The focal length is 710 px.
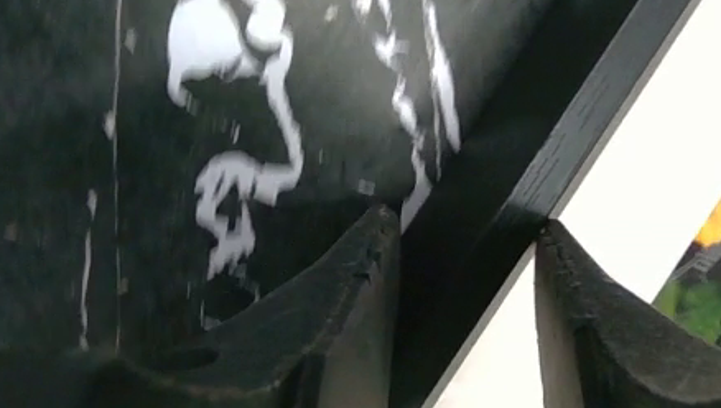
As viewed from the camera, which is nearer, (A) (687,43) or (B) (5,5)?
(B) (5,5)

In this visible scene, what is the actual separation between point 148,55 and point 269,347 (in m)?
0.069

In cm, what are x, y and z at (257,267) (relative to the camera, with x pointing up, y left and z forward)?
(-1.2, 2.0, 15.1)

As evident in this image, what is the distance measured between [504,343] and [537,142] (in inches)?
1.91

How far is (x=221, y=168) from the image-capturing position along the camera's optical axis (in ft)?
0.462

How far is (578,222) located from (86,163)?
0.102m

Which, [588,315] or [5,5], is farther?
[5,5]

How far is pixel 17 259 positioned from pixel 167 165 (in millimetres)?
29

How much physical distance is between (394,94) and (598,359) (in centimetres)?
8.3

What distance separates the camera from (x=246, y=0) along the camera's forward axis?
131 millimetres

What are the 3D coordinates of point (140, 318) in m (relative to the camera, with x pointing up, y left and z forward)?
(-0.021, 0.041, 0.147)

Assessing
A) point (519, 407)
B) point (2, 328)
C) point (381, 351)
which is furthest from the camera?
point (519, 407)

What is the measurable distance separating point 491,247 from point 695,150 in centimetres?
6.1

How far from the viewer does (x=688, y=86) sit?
158mm

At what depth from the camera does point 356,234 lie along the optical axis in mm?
130

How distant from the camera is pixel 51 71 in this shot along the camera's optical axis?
0.126 m

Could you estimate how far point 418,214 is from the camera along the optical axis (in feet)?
0.517

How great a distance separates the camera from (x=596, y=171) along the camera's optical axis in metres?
0.157

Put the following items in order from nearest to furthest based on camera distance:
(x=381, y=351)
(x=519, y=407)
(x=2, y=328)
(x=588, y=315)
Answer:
(x=588, y=315), (x=381, y=351), (x=2, y=328), (x=519, y=407)

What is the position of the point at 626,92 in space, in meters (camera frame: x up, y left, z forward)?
(0.024, -0.058, 0.148)

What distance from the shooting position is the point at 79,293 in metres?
0.141

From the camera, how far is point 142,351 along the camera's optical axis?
0.490ft
